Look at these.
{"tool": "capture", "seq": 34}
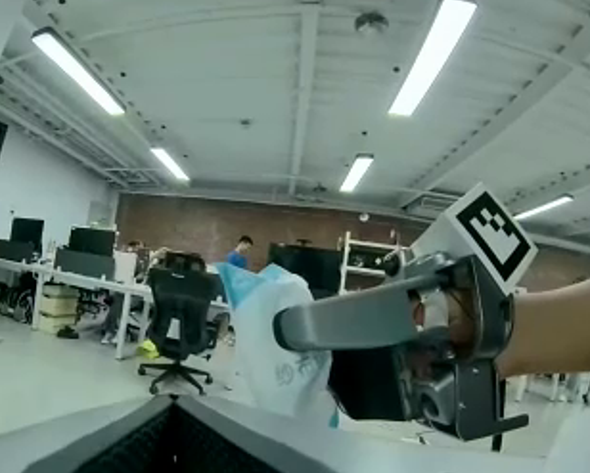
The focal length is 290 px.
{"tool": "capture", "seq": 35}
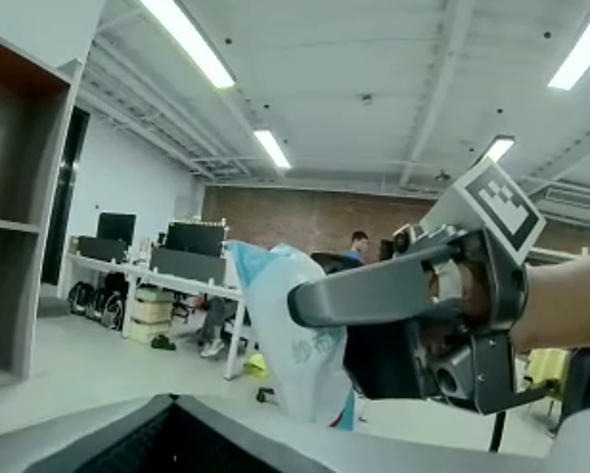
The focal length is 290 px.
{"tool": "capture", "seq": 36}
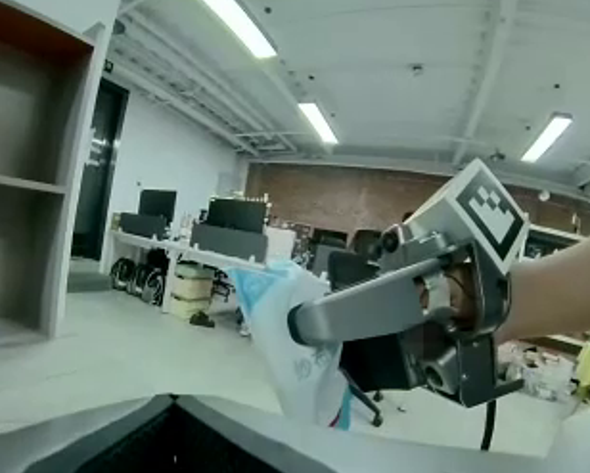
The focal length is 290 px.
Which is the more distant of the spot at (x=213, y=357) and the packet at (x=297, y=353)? the spot at (x=213, y=357)
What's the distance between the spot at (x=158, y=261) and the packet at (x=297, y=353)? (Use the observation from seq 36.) 3.48 meters
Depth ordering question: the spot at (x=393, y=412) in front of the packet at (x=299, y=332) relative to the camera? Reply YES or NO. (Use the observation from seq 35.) NO
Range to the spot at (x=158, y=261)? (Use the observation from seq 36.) 3.24 meters
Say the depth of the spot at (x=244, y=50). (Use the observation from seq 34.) 2.26 meters
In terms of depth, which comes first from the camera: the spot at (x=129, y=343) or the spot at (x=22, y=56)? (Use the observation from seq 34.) the spot at (x=22, y=56)
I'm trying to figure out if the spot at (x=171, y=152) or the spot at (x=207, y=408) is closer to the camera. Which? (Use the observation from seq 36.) the spot at (x=207, y=408)
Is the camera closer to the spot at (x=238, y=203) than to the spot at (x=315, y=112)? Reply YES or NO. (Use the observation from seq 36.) YES
